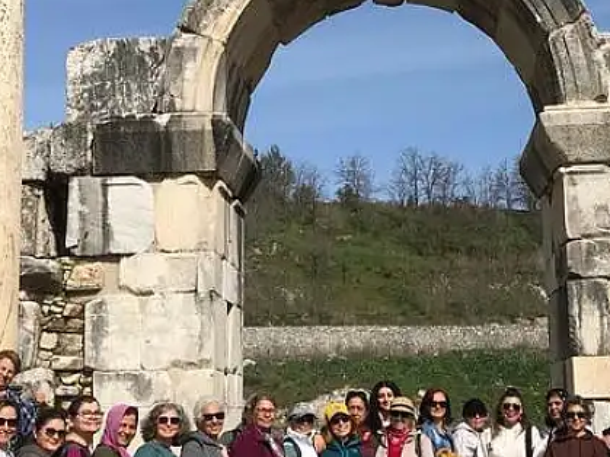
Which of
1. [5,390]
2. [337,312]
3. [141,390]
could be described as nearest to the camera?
[5,390]

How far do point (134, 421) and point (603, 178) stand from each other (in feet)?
11.8

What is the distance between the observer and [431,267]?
2077 inches

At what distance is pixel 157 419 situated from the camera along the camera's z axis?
21.8ft

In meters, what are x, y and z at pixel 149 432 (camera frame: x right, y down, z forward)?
(-0.86, 1.15, 6.73)

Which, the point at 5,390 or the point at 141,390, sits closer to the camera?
the point at 5,390

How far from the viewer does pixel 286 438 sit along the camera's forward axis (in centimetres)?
695

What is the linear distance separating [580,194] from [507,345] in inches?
1369

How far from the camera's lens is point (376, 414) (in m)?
7.18

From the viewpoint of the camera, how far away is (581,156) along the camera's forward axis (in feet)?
26.7

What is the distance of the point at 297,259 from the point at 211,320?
1705 inches

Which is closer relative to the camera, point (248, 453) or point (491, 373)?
point (248, 453)

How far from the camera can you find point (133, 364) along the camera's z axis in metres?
8.48

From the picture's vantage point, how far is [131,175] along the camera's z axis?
8628 millimetres

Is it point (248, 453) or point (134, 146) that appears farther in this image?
point (134, 146)

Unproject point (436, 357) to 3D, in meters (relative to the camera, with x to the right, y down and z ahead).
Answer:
(4.54, 4.46, 40.40)

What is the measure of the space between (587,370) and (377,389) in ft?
5.38

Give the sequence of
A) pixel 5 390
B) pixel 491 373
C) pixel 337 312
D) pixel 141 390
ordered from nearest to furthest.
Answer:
pixel 5 390
pixel 141 390
pixel 491 373
pixel 337 312

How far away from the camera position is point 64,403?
8571mm

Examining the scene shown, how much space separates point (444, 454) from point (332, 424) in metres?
0.73

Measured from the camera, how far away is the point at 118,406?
276 inches

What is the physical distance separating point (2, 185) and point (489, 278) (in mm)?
42183

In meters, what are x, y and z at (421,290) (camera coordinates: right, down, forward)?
(4.97, 2.63, 49.71)
